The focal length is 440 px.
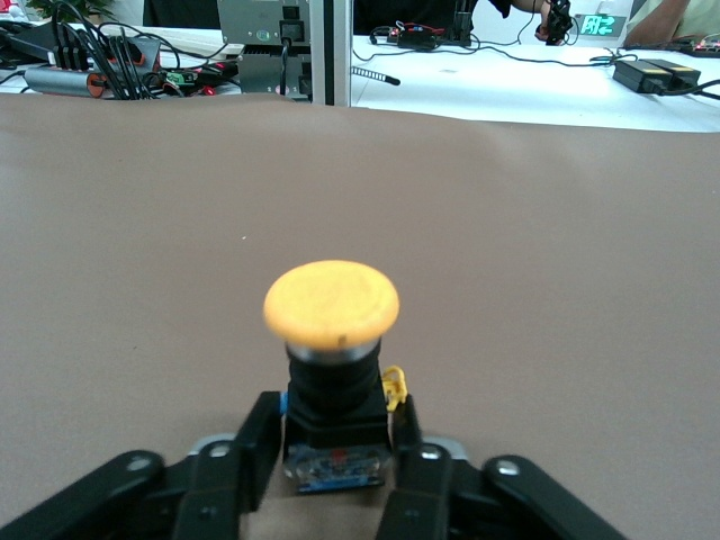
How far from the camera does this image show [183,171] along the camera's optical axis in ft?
1.207

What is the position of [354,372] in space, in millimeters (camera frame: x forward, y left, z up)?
(124, 2, -28)

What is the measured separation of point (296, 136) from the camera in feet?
1.439

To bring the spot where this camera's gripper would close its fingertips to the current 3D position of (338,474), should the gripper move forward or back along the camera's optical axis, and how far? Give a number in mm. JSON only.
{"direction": "back", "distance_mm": 21}

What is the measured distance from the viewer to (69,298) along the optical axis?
23.3cm

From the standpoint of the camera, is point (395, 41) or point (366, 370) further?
point (395, 41)

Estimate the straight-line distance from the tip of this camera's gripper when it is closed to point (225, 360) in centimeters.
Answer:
6.9

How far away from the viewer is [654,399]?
0.190 meters

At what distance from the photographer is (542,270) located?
0.877 ft

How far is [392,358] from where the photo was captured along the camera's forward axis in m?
0.206

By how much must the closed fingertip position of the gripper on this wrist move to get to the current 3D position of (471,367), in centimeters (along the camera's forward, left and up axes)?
(3.9, -6.1, 1.9)

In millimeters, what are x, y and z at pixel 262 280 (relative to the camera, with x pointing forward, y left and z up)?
(250, 58, -3)

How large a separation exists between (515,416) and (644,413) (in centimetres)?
5.6

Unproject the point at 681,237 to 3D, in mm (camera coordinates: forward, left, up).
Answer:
(304, -223, 26)

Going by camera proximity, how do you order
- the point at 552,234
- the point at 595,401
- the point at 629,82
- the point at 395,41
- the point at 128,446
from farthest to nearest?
1. the point at 395,41
2. the point at 629,82
3. the point at 552,234
4. the point at 595,401
5. the point at 128,446

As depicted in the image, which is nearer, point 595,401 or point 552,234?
point 595,401

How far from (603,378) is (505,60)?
2.708 ft

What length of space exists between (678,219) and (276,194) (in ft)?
1.004

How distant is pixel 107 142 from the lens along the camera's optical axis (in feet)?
1.374

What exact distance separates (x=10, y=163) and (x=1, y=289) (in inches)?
7.84

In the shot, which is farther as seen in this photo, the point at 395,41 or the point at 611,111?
the point at 395,41

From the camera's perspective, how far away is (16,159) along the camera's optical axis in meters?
0.381

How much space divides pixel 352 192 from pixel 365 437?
23.8cm

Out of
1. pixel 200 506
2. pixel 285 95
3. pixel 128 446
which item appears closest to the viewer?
pixel 200 506

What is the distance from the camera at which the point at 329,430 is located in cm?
13.0

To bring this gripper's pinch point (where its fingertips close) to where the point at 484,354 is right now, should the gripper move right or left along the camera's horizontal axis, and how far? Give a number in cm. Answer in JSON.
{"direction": "right", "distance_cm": 6.8}

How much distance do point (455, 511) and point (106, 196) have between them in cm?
33.3
